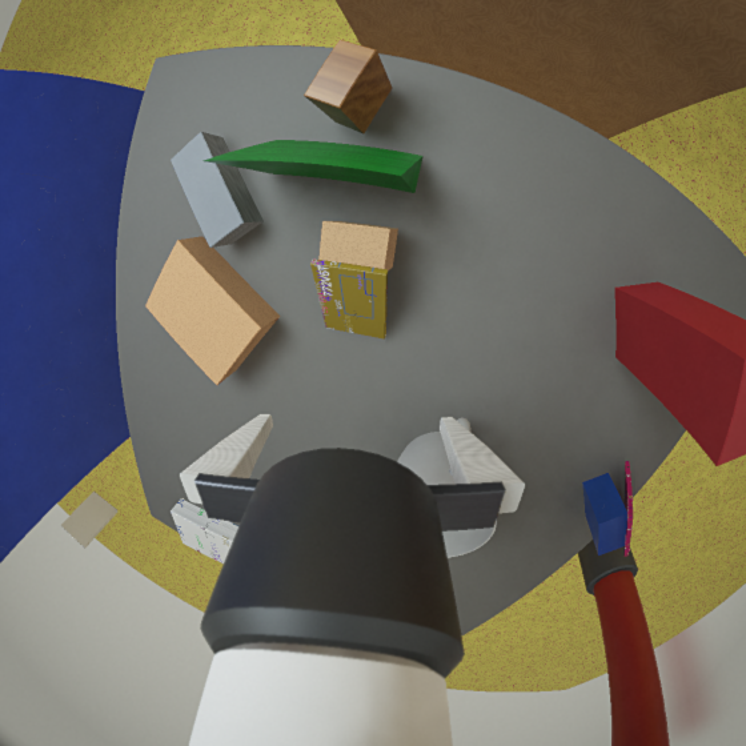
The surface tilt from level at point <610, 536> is 0 degrees.
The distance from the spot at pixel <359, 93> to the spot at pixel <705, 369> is 10.1 inches.
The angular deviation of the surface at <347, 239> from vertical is 90 degrees.
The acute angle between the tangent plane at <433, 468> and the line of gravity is 1 degree.
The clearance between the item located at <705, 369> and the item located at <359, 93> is 9.2 inches.
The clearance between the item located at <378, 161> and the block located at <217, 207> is 1.0 inches.
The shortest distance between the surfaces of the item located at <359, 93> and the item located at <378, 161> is 0.4 inches.
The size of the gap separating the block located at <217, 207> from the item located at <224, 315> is 0.6 inches.
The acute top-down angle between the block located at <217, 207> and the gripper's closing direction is 64 degrees.
